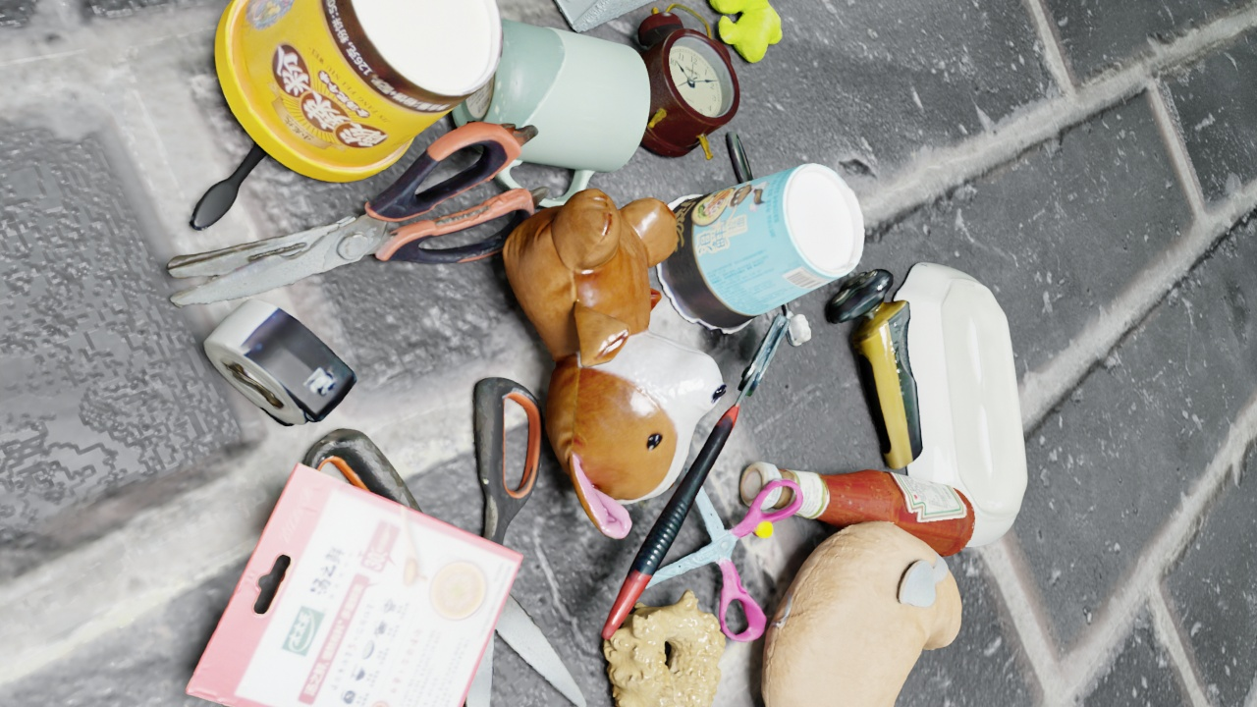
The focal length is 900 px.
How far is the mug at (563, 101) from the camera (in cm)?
57.9
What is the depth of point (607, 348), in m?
0.49
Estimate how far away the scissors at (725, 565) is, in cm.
61.8
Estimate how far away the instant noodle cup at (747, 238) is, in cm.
64.1
